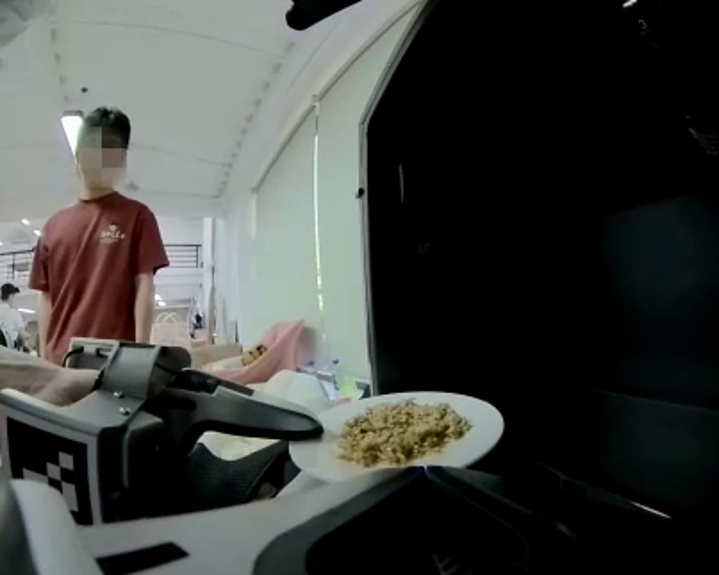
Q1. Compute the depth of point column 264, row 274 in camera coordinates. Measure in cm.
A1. ~283cm

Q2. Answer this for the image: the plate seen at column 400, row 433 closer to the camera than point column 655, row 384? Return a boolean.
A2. True

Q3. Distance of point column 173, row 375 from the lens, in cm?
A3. ~17cm

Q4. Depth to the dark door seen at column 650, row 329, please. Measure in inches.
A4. ~9in

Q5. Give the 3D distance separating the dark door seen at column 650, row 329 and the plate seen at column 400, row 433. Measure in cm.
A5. ~37cm

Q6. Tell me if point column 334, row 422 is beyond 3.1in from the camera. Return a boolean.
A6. True

